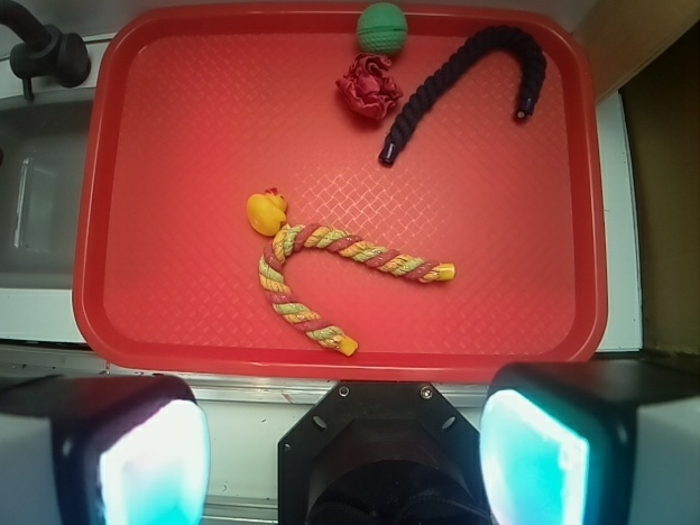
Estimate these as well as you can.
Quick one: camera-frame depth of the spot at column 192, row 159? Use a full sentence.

From where the picture was taken, the spot at column 192, row 159 is about 301 mm away.

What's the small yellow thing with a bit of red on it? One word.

Duck

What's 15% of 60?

15% of 60 is 9.

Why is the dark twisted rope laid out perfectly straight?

It isn't straight; it curves around in a hook shape at one end.

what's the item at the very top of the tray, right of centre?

It's a green textured ball.

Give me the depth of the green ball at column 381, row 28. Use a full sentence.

Looking through the camera, the green ball at column 381, row 28 is about 294 mm away.

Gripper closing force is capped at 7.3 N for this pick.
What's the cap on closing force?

7.3 N

